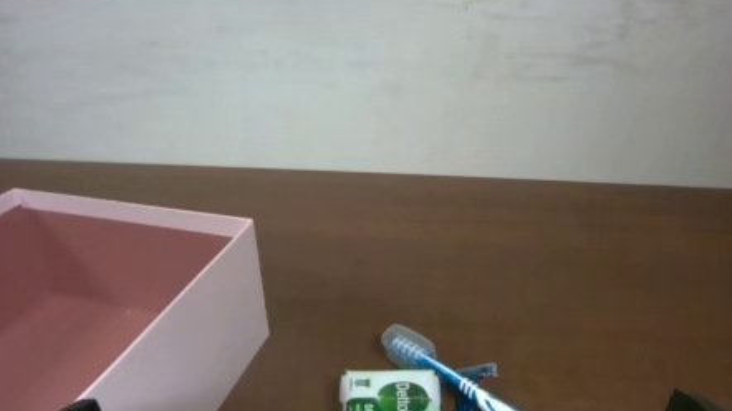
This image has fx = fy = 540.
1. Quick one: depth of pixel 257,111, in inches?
It's about 24.7 inches away.
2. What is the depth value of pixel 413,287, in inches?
Depth: 16.9 inches.
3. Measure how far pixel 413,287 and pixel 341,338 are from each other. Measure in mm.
Roughly 83 millimeters in a straight line.
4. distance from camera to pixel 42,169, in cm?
About 66.7 centimeters.
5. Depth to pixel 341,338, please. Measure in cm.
Its depth is about 37.3 centimeters.
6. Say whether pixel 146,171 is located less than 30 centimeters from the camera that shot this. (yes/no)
No
